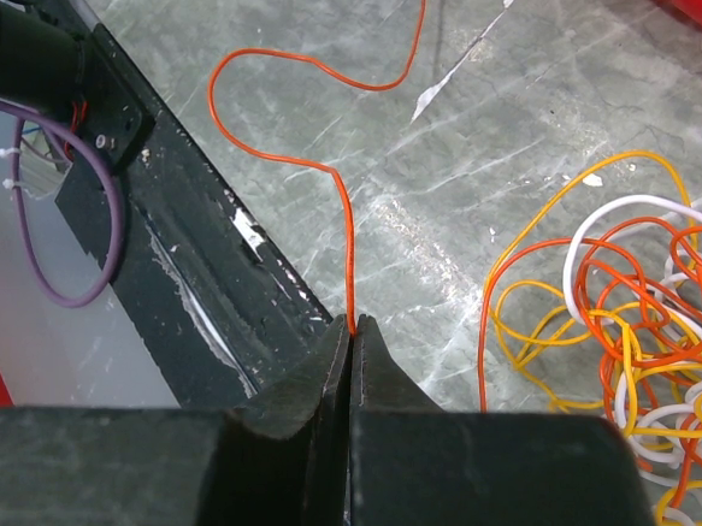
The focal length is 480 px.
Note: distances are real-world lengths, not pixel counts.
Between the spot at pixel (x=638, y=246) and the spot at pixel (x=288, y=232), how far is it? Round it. 17cm
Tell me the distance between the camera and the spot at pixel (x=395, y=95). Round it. 24cm
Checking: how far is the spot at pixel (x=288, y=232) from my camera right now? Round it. 27cm
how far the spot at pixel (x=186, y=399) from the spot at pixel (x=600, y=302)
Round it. 25cm
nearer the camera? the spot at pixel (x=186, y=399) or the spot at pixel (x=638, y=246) The spot at pixel (x=638, y=246)
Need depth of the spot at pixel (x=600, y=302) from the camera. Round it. 16cm
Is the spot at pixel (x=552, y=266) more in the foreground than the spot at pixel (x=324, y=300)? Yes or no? Yes
